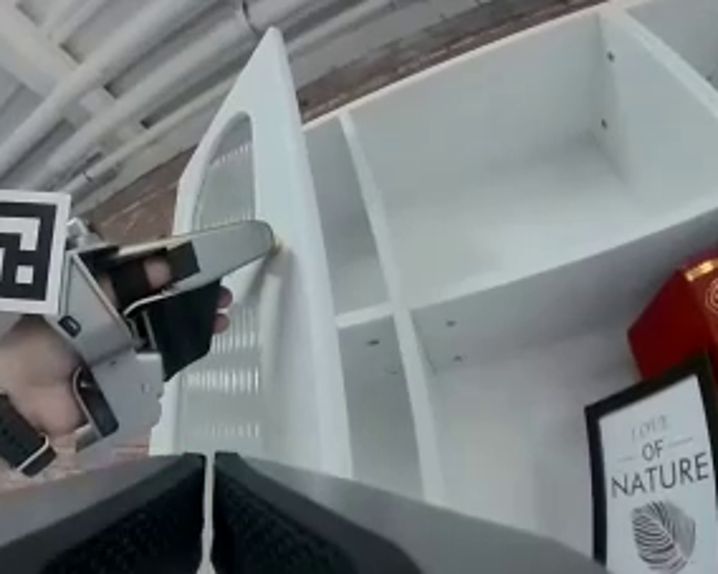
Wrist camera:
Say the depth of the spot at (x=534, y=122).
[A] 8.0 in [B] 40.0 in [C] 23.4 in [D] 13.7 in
C
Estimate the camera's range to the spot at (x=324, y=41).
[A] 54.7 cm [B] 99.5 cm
B
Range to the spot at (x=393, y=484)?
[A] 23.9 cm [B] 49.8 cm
B
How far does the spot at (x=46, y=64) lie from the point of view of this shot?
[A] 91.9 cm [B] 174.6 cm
A
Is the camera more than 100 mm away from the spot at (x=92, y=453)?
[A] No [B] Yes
B
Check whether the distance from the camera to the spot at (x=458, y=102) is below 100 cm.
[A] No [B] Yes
B
